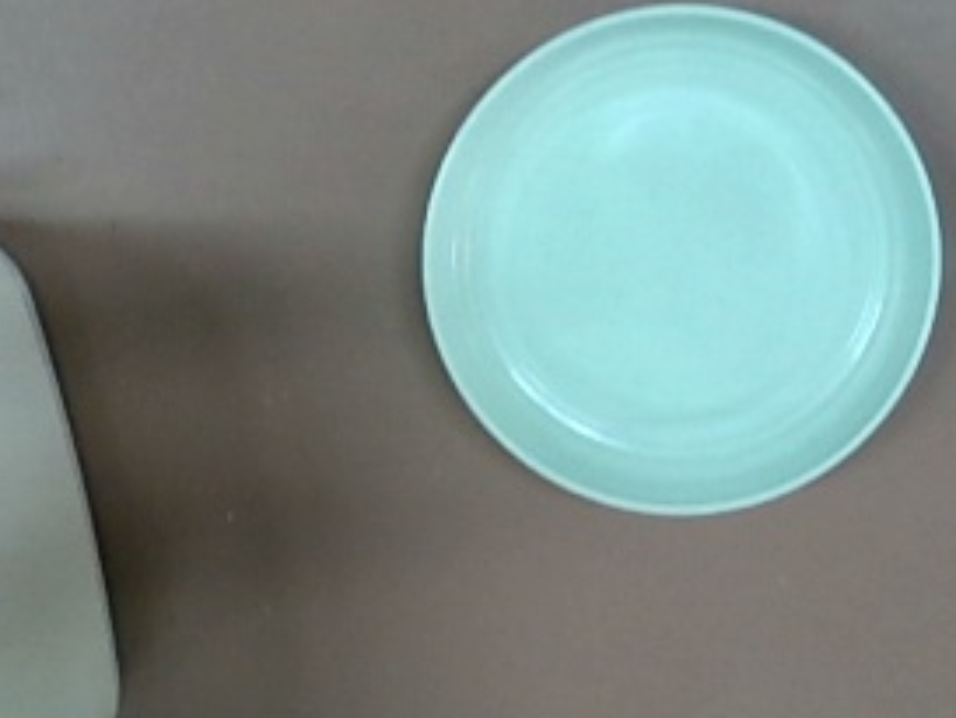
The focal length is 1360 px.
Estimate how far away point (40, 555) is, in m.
0.529
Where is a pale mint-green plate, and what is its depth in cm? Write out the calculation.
Position in the image: (681, 236)
Endpoints: (425, 259), (940, 259)
Size in pixels = 940 - 425 = 515 px
Real size ≈ 20.0 cm
Depth = focal length · real size / size in pixels = 1360 · 20.0 / 515 = 52.8 cm
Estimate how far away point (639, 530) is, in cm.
57.3
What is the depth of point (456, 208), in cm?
53.8
